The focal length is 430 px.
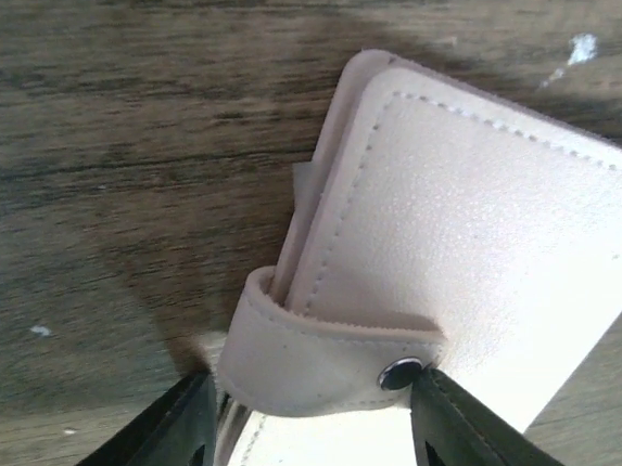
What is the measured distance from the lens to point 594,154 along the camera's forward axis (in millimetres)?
74

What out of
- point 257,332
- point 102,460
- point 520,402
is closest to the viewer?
point 102,460

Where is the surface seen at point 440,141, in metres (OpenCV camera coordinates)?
(0.021, -0.015, 0.068)

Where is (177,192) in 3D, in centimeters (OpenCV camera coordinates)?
(-2.3, -0.7, 7.2)

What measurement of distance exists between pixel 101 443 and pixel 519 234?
102 millimetres

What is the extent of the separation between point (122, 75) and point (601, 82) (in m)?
0.085

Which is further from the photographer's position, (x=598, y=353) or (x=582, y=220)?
(x=598, y=353)

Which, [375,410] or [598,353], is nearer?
[375,410]

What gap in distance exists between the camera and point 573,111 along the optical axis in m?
0.082

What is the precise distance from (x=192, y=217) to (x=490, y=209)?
0.053 m

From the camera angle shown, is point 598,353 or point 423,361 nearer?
point 423,361

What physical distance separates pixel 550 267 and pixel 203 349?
0.241 ft

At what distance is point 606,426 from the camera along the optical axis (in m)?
0.149

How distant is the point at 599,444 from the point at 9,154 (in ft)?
0.656

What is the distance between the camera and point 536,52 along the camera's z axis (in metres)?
0.074

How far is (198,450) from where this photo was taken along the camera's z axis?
0.077m

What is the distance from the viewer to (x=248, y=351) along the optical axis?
79 millimetres

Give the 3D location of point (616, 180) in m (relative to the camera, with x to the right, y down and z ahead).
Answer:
(0.056, -0.010, 0.077)

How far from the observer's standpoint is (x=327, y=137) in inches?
2.74

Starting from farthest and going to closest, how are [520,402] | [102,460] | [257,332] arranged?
[520,402], [257,332], [102,460]

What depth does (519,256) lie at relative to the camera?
82 mm

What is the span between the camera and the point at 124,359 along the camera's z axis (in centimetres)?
8.6

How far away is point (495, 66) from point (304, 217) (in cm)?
4.2
